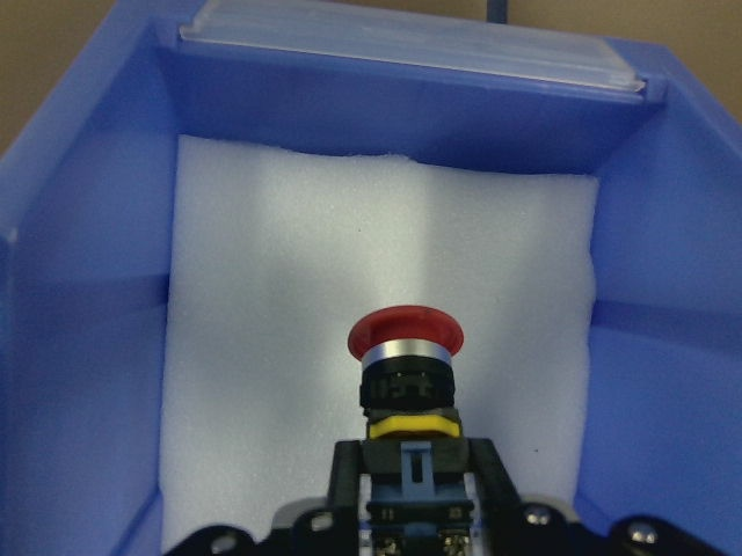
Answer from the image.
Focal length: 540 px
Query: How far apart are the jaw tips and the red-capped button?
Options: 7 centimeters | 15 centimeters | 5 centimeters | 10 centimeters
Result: 5 centimeters
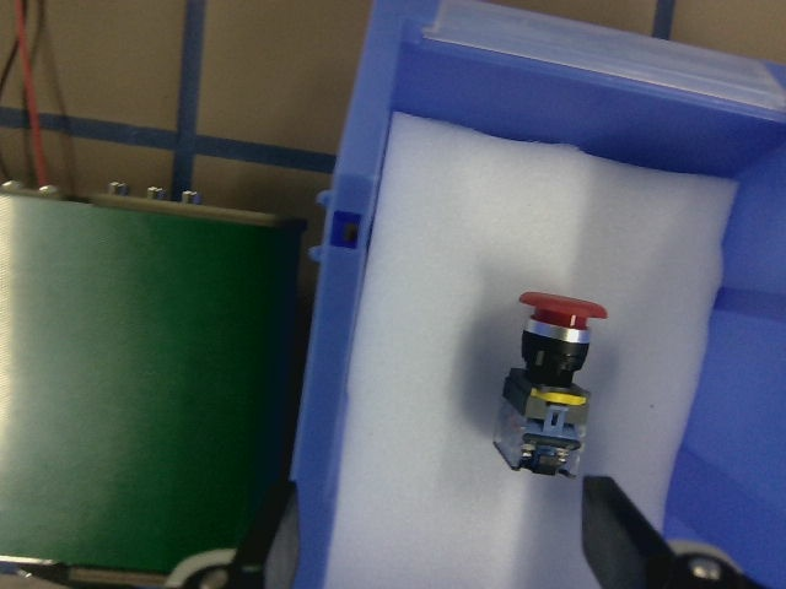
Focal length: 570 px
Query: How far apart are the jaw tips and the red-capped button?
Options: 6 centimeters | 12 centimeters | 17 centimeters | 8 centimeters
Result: 12 centimeters
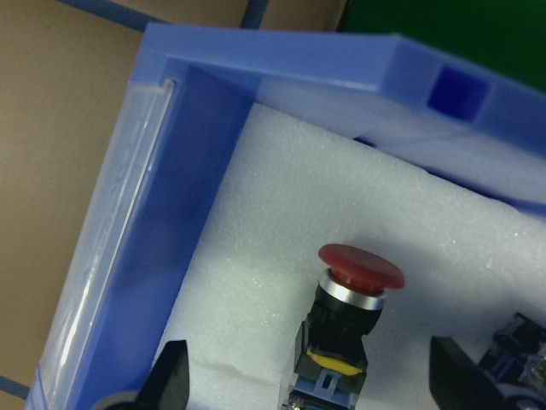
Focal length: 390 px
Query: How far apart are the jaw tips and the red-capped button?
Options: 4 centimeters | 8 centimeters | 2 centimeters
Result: 4 centimeters
